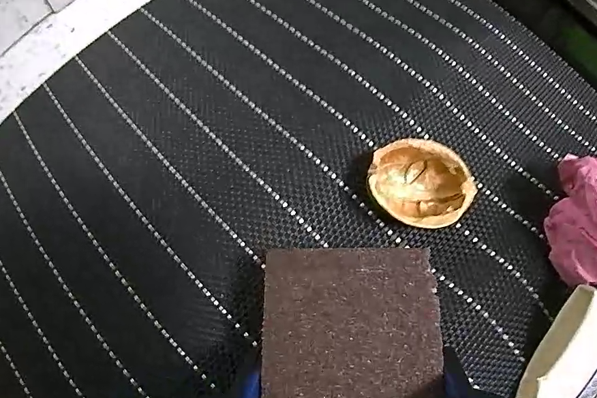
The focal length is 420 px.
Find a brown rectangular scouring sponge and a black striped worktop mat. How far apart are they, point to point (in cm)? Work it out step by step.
Brown rectangular scouring sponge: pixel (351, 375), depth ≈ 10.4 cm
Black striped worktop mat: pixel (185, 149), depth ≈ 14.6 cm
Offset in the image plane ≈ 9.4 cm
Depth offset = 14.6 - 10.4 = 4.2 cm
Straight-line distance = sqrt(offset in the image plane^2 + depth offset^2) = sqrt(9.4^2 + 4.2^2) = 10.3 cm
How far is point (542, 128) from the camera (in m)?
0.17
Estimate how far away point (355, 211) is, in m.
0.15
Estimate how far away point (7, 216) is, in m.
0.13
